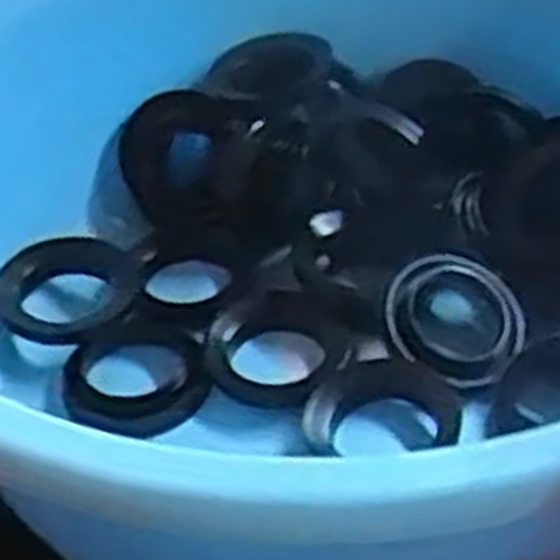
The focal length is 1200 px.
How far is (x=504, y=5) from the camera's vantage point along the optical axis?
54.4 cm

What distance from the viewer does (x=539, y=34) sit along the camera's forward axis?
540mm

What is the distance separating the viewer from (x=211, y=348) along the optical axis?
19.62 inches

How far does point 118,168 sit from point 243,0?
0.331ft

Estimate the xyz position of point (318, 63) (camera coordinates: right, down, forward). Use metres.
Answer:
(0.018, -0.104, 0.570)

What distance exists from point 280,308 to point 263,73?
11.8 centimetres

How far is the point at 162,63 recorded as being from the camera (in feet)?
1.890

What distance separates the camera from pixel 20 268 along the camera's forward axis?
51.5 centimetres

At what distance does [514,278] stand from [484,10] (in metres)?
0.130

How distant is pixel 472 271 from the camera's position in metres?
0.500

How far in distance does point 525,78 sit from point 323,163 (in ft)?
0.338

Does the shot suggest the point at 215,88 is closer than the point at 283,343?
No

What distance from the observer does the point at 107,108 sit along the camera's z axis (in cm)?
57.7

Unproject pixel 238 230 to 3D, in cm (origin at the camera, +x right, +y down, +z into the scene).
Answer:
(-1.9, -2.4, 56.1)

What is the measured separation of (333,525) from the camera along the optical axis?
0.289 m

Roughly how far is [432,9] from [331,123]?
75 mm

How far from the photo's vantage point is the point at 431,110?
1.837 ft

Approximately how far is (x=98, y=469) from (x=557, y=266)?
0.268 meters

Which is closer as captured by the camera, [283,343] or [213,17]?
[283,343]

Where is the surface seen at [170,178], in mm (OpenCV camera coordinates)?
(-52, -48, 569)
